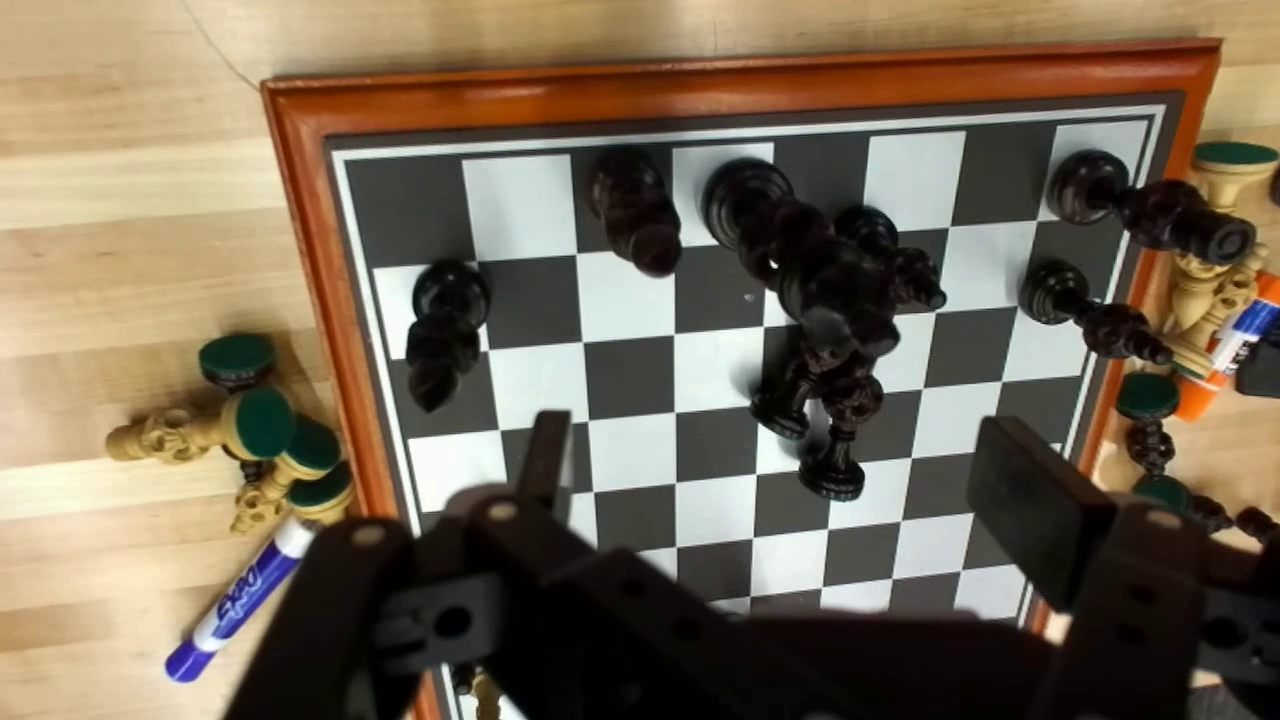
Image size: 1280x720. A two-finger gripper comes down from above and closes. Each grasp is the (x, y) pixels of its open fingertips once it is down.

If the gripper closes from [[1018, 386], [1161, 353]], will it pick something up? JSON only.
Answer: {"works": false, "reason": "slips"}

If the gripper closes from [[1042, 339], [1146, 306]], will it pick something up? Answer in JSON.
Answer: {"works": true}

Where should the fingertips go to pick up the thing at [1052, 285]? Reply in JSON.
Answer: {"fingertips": [[1059, 360], [1128, 272]]}

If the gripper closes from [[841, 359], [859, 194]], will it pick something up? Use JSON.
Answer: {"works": true}

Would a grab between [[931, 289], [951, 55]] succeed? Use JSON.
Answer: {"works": false, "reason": "misses"}

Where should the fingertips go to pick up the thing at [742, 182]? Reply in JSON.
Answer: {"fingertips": [[816, 379], [846, 182]]}

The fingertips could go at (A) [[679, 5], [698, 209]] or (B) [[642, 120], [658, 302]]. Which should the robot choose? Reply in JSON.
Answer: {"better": "B", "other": "slips"}

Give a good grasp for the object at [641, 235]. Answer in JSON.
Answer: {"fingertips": [[639, 144], [651, 284]]}

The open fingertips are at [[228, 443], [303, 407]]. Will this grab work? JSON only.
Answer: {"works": true}

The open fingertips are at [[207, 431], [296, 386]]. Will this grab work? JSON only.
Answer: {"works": true}

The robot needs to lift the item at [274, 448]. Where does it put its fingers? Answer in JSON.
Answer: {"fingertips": [[191, 339], [323, 493]]}

